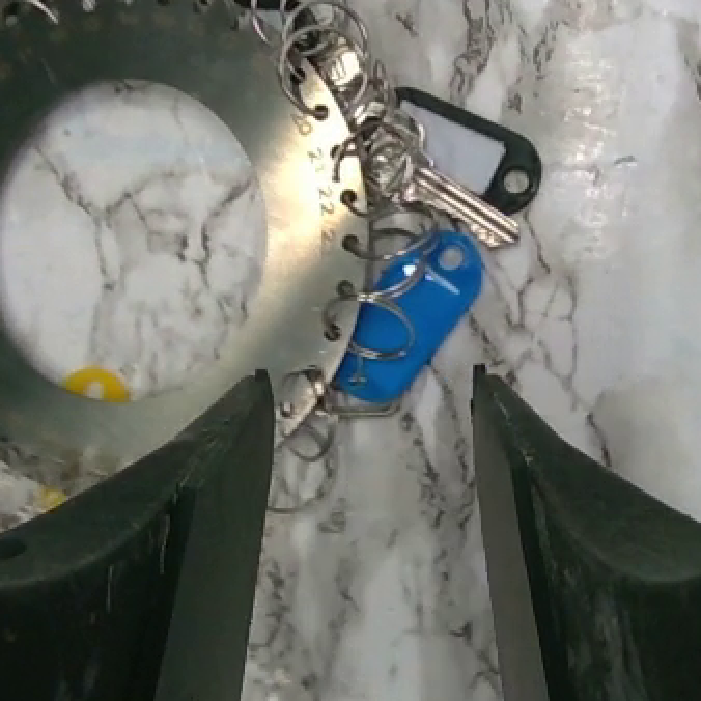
[INFO] fingertips to the silver key at column 432, row 187 along approach axis: 72 mm
[INFO] side shift to align with the silver key at column 432, row 187: 14 mm right
